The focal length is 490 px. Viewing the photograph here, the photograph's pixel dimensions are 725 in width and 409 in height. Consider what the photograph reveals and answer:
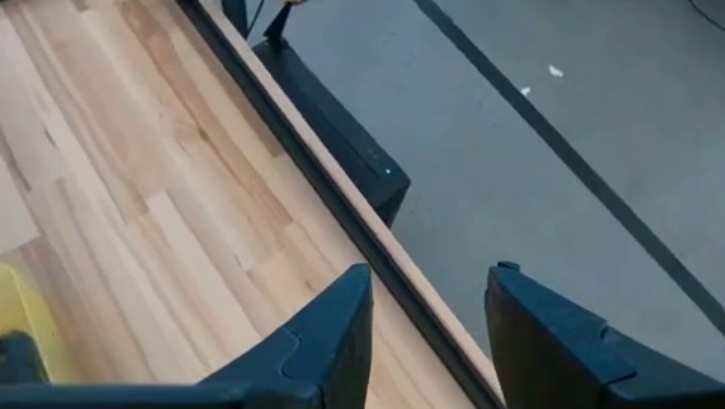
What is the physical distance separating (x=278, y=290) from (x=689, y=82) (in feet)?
6.561

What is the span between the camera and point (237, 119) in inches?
22.59

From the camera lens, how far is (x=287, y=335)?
0.234ft

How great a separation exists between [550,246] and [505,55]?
75.4 centimetres

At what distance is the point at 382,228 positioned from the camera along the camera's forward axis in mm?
530

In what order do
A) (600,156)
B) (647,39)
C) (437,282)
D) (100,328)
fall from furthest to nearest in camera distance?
(647,39)
(600,156)
(437,282)
(100,328)

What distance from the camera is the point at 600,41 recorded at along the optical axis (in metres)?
1.874

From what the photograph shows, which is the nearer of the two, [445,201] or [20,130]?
[20,130]

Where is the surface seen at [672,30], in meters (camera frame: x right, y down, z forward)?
(1.295, -0.722, 1.949)

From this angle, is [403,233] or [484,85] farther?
[484,85]

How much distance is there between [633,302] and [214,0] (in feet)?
4.553

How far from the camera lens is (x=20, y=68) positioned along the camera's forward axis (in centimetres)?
57.2

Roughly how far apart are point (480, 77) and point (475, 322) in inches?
34.33

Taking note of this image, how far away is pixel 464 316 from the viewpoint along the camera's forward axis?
1.350 m

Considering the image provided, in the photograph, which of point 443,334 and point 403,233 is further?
point 403,233

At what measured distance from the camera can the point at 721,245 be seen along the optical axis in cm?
154.5

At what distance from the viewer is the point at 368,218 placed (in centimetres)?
53.0

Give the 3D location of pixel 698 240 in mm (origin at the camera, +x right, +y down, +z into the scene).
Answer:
(1106, 119, 1543)

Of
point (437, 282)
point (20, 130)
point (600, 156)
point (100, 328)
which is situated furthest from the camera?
point (600, 156)

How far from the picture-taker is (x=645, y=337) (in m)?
1.381

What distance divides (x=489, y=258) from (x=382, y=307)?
997mm

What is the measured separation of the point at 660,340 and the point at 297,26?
5.060ft

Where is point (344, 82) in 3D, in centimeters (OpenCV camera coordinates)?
(-5.9, -41.1, 164.8)
